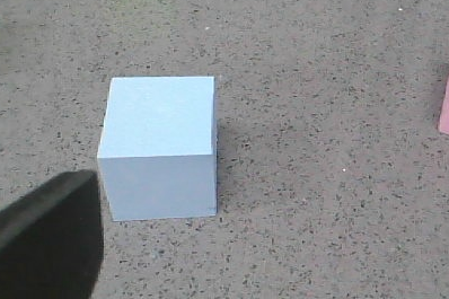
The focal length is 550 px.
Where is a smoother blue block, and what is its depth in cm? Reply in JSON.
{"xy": [157, 148], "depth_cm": 29.4}
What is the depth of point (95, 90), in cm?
40.5
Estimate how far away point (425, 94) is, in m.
0.425
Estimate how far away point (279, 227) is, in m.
0.333
